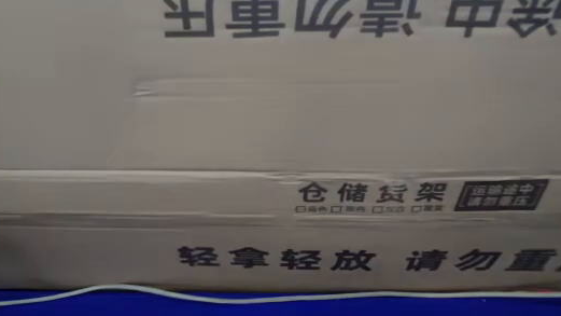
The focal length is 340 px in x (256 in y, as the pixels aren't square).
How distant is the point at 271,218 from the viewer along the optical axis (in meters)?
0.346

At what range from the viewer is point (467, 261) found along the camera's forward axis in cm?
39.9

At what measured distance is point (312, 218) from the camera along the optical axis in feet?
1.136

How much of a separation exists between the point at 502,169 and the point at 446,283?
0.674 ft

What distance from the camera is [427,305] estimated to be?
1.385 feet

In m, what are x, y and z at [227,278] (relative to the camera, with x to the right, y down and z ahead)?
(-0.067, 0.198, 0.396)

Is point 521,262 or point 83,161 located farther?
point 521,262

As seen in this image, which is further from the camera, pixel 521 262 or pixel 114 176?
pixel 521 262

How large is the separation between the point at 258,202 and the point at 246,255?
10.8cm

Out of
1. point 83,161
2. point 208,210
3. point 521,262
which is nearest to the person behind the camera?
point 83,161

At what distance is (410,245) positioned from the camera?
378 mm

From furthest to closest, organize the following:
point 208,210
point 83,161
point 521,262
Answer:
1. point 521,262
2. point 208,210
3. point 83,161

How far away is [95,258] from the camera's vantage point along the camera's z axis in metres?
0.374

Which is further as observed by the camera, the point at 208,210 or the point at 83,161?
the point at 208,210

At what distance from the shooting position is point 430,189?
336mm

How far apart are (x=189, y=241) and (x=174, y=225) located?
0.039 meters

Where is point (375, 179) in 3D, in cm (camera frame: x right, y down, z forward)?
(8.9, 2.8, 32.6)

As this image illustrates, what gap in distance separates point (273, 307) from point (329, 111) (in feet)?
1.086

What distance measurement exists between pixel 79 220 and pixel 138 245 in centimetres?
7.7

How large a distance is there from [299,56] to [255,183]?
0.478 feet

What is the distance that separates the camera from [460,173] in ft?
1.091

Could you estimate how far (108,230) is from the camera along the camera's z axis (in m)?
0.348

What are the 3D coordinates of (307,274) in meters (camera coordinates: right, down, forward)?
(0.033, 0.189, 0.398)
